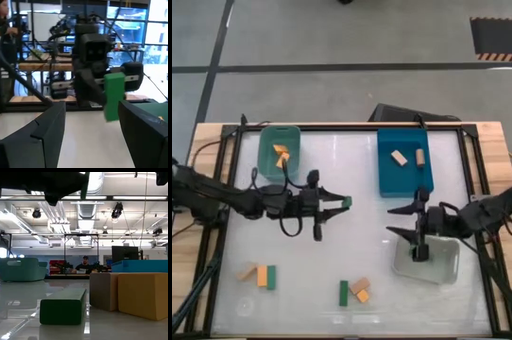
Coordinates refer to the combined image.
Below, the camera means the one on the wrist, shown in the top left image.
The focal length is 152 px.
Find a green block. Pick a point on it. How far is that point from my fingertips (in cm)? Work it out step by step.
Where the fingertips would meet: at (95, 108), depth ≈ 10.9 cm
Green block: at (114, 95), depth ≈ 21.3 cm
Ahead = object depth - fingertip depth = 21.3 - 10.9 = 10.4 cm
Right of the fingertips ≈ 3.6 cm
Down from the fingertips ≈ -0.1 cm
Straight-line distance = sqrt(ahead^2 + right^2 + down^2) = sqrt(10.4^2 + 3.6^2 + (-0.1)^2) = 11.0 cm
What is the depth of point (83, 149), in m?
0.450
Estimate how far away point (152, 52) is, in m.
4.447
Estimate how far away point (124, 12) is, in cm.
423.1
